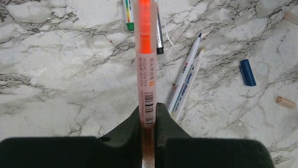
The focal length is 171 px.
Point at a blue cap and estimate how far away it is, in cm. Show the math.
Pixel: (247, 72)
Edge pixels: (242, 60), (250, 86)
Size in the image = √((250 - 242)² + (86 - 60)²) = 27 px
True size ≈ 4.1 cm
Distance from the camera = focal length · true size / size in the image = 171 · 4.1 / 27 = 26.0 cm
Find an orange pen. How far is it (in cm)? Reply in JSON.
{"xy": [144, 59], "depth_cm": 7.9}
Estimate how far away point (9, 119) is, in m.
0.191
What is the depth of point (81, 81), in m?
0.205
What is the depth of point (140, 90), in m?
0.088
